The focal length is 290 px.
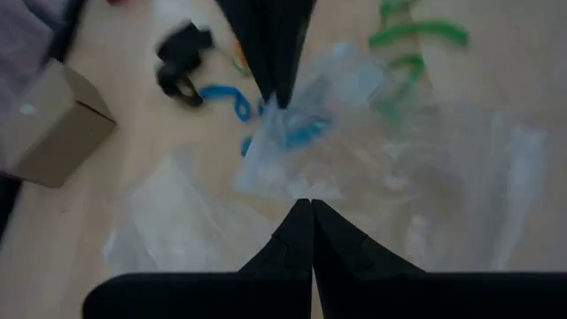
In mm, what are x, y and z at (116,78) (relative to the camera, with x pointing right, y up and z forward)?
(-219, 108, 369)

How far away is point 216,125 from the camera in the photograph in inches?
10.92

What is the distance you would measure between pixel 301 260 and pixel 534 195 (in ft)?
0.592

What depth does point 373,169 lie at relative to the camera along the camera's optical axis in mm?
208

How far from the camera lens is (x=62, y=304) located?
0.857 feet

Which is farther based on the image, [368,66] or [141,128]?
[141,128]

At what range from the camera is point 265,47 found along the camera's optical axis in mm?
129

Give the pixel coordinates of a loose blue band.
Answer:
[221, 90]

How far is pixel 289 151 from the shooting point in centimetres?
23.8

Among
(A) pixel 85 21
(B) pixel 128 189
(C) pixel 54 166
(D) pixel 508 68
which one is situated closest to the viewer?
(D) pixel 508 68

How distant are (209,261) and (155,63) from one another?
10.12 inches

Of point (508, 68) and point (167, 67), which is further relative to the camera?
point (167, 67)

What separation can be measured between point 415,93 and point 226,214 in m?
0.178

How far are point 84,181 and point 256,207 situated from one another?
0.218 metres

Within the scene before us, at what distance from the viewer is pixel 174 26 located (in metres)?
0.367

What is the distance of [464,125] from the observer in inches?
7.78

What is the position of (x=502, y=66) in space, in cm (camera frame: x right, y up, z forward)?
(15.6, 6.8, 20.3)

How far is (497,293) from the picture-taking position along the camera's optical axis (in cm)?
3.6
